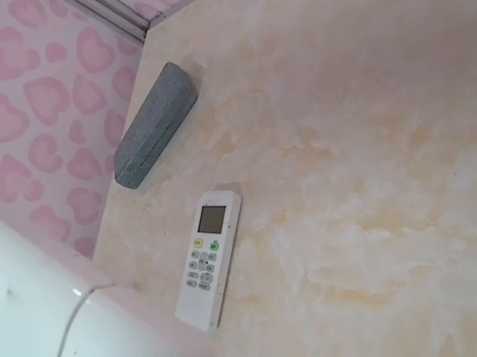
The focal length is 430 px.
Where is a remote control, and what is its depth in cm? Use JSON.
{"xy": [209, 259], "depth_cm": 41.9}
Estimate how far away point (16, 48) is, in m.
0.67
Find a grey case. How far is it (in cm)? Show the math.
Position in the image: (156, 125)
Opposite edges: (120, 185), (186, 72)
Size in pixels = sqrt((186 - 120)^2 + (185 - 72)^2) = 131 px
Physical size: about 16.6 cm
Depth = focal length * physical size / size in pixels = 430 * 16.6 / 131 = 54.5 cm
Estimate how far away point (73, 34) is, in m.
0.72
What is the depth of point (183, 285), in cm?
44.0
